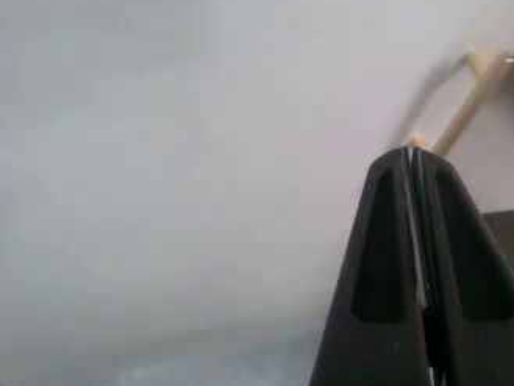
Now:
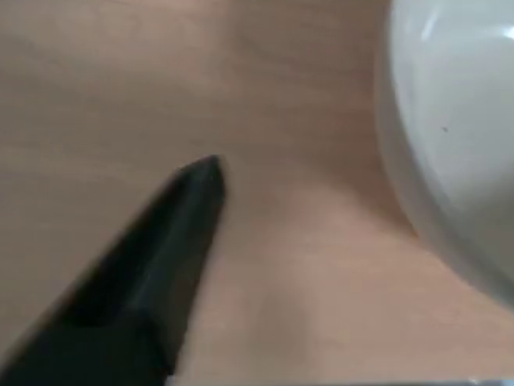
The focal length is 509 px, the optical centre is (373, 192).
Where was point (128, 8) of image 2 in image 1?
out of view
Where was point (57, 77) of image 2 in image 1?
out of view
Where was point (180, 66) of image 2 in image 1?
out of view
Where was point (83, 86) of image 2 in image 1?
out of view
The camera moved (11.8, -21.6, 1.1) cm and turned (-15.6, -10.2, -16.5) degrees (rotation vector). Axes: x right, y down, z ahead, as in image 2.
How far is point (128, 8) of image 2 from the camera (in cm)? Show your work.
Same point in image 1: out of view, so can't triangulate
Estimated depth ≈ 14.1 cm
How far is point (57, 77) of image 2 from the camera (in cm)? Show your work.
Same point in image 1: out of view, so can't triangulate
Estimated depth ≈ 13.0 cm
